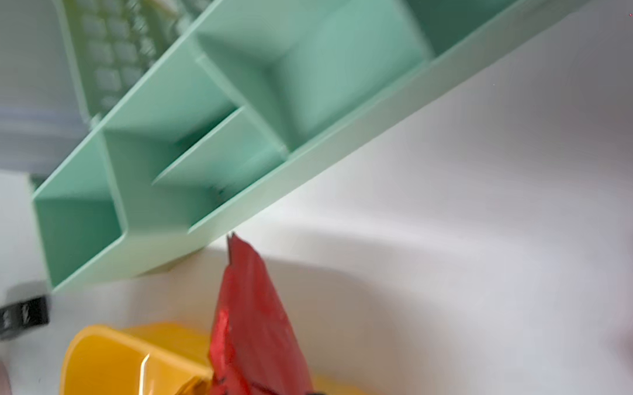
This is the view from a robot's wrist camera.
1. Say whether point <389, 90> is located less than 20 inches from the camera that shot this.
yep
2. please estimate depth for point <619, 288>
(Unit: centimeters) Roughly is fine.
18 centimeters
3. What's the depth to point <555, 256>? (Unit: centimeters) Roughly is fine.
19 centimeters
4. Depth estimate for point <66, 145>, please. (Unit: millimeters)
248 millimeters
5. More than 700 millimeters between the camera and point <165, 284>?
nope
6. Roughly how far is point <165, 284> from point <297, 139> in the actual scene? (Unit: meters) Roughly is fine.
0.16 meters
